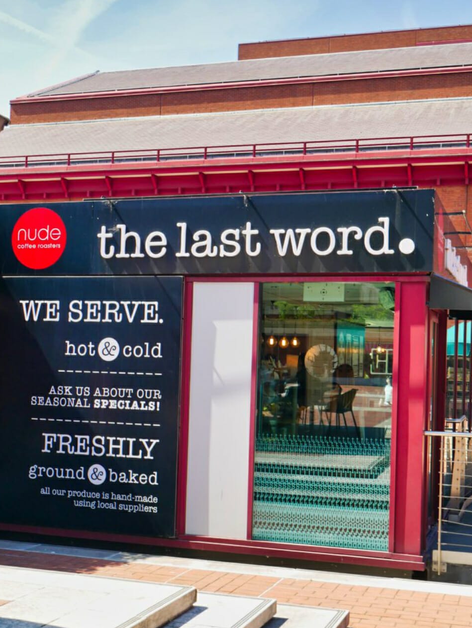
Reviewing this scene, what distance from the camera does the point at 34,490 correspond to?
8.41 m

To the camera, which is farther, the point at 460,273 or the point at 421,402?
the point at 460,273

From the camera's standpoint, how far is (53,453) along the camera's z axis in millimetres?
8359

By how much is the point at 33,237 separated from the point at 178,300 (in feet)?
5.58

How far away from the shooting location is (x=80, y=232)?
842cm

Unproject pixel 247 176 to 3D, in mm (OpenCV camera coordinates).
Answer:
(392, -4550, 28115)

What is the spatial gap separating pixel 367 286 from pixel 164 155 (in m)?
24.1

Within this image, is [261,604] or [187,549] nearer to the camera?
[261,604]

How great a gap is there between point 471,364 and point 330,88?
85.1ft

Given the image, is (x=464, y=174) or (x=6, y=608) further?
(x=464, y=174)

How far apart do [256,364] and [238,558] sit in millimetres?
1819

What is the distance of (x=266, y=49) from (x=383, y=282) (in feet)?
152

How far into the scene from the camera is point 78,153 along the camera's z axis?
1236 inches

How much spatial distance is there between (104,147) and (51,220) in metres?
26.2

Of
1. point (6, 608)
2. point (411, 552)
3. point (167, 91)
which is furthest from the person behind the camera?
point (167, 91)

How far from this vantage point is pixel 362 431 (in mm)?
7616

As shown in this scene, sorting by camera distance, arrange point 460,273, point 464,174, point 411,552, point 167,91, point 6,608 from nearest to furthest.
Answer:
point 6,608 < point 411,552 < point 460,273 < point 464,174 < point 167,91

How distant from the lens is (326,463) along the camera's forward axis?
25.4 feet

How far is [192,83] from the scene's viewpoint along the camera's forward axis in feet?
136

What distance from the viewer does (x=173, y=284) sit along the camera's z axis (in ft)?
26.7

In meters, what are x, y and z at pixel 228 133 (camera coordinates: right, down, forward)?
(-0.29, -7.06, 33.31)

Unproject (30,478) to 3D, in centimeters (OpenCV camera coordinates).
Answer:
(-205, 164, 842)

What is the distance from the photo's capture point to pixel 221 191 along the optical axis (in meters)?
28.4
